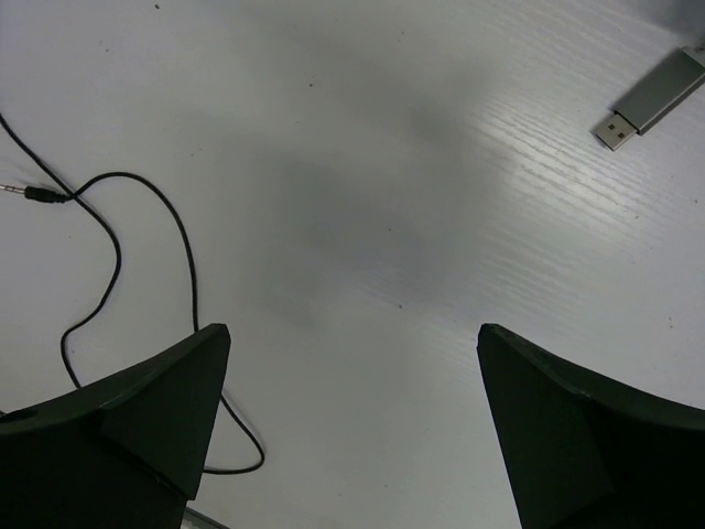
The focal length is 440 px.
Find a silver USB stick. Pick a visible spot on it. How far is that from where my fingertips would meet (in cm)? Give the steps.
Where the fingertips would meet: at (352, 333), depth ≈ 14.9 cm
Silver USB stick: at (658, 97), depth ≈ 18.7 cm
Forward = object depth - fingertip depth = 18.7 - 14.9 = 3.8 cm
Right of the fingertips ≈ 13.3 cm
Down from the fingertips ≈ -9.7 cm
Straight-line distance = √(forward² + right² + down²) = √(3.8² + 13.3² + (-9.7)²) = 16.9 cm
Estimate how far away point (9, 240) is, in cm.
28.8
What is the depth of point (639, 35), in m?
0.19
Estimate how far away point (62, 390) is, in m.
0.33
